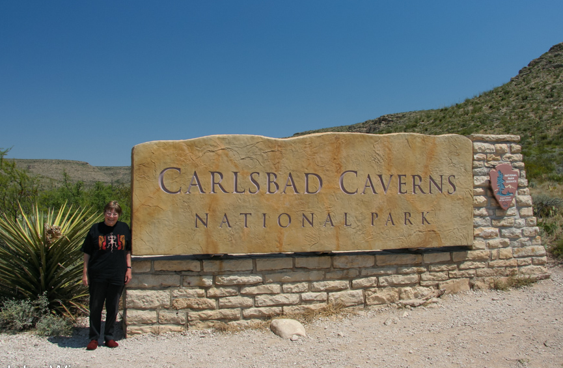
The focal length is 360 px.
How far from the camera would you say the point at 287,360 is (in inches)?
154

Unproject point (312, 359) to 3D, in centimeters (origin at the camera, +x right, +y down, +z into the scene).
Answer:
(33, 189, 390)

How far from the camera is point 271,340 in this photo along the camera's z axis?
4.41 metres

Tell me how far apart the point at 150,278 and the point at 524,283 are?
5748 millimetres

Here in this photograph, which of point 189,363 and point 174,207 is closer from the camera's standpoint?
point 189,363

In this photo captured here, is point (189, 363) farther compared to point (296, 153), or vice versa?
point (296, 153)

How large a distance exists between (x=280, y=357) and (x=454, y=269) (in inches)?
125

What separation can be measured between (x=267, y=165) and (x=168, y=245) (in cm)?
165

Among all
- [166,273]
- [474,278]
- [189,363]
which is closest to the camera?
[189,363]

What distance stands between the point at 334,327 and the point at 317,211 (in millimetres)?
1521

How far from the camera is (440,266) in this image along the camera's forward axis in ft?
18.0

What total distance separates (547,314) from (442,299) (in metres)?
1.31

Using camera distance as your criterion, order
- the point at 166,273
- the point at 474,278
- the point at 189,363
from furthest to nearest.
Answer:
the point at 474,278, the point at 166,273, the point at 189,363

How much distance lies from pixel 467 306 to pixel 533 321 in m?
0.80

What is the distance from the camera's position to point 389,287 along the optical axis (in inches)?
207

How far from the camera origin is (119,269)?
4270 millimetres

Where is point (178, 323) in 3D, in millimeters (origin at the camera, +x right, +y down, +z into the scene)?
(-1309, 1765, 4644)

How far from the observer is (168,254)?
468 cm

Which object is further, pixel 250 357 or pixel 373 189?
pixel 373 189

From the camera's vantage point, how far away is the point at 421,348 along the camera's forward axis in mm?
4094

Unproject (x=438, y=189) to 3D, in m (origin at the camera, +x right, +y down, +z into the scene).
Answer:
(2.38, 0.08, 5.43)

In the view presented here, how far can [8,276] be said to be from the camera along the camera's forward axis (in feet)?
15.9

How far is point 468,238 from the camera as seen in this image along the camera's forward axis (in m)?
5.53
